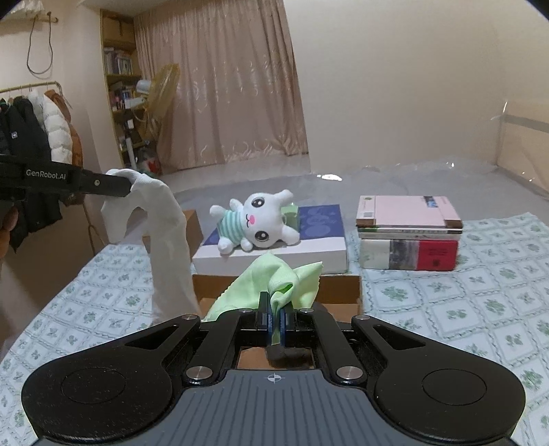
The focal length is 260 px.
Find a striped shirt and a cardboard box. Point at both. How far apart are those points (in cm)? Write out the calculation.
Striped shirt: pixel (229, 226), depth ≈ 56.8 cm
Cardboard box: pixel (195, 237), depth ≈ 75.4 cm
Offset in the image plane ≈ 14.1 cm
Depth offset = 75.4 - 56.8 = 18.6 cm
Distance = √(offset in the image plane² + depth offset²) = √(14.1² + 18.6²) = 23.3 cm
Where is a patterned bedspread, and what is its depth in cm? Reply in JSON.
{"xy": [489, 308], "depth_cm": 33.3}
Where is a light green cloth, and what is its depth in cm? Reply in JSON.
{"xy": [269, 273], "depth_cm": 13.8}
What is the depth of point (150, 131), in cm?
197.6
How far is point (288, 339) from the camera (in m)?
0.094
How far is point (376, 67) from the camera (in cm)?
102.7
